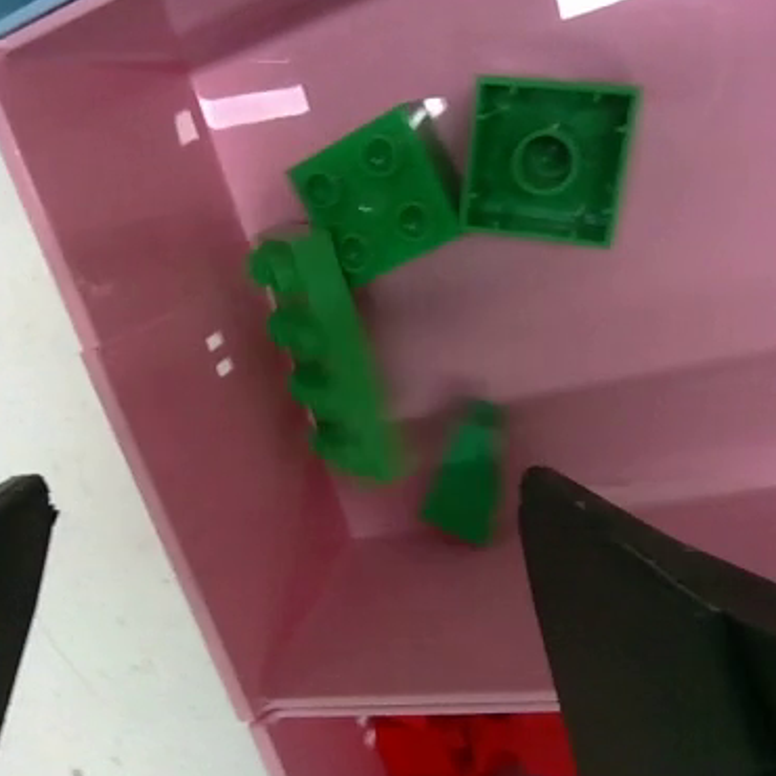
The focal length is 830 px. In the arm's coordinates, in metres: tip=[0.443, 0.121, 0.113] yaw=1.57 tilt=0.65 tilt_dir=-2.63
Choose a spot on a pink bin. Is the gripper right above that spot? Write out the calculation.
Pink bin: at (162, 355)
Where the gripper would land: (376, 389)
Offset right in the image ~ -0.038 m
Offset up in the image ~ 0.014 m
Image right, in the arm's axes = (cos(yaw), sin(yaw)) = (cos(1.57), sin(1.57)) = (0.001, 1.000)
Image up, in the arm's axes = (-sin(yaw), cos(yaw)) = (-1.000, 0.001)
Move = offset right * image right + offset up * image up = -0.038 * (0.001, 1.000) + 0.014 * (-1.000, 0.001) = (-0.014, -0.038) m
Target = tip + move = (0.443, 0.121) + (-0.014, -0.038) = (0.429, 0.083) m
Distance to move = sqrt((-0.014)**2 + (-0.038)**2) = 0.040 m
Lined up (within 0.02 m)? 0.040 >= 0.02, so no
